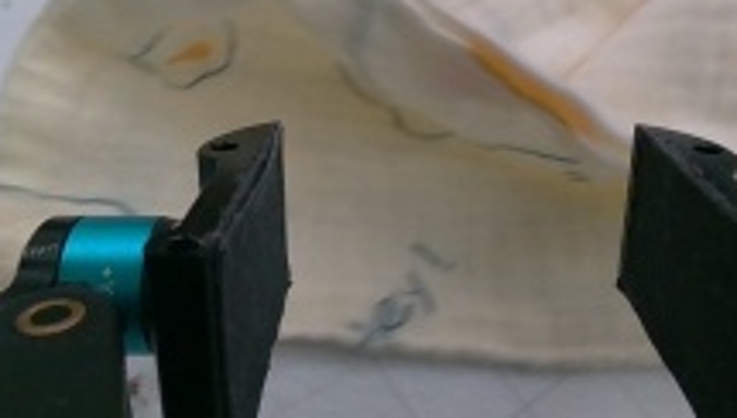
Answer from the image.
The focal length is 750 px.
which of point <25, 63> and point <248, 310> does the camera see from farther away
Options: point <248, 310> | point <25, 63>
point <25, 63>
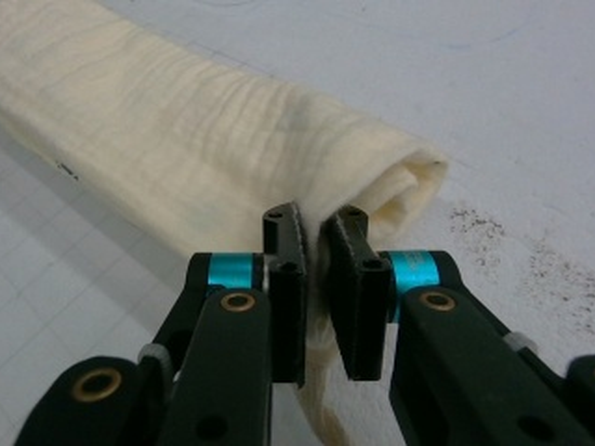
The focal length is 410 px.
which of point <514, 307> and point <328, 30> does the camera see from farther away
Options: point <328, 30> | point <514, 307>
point <328, 30>
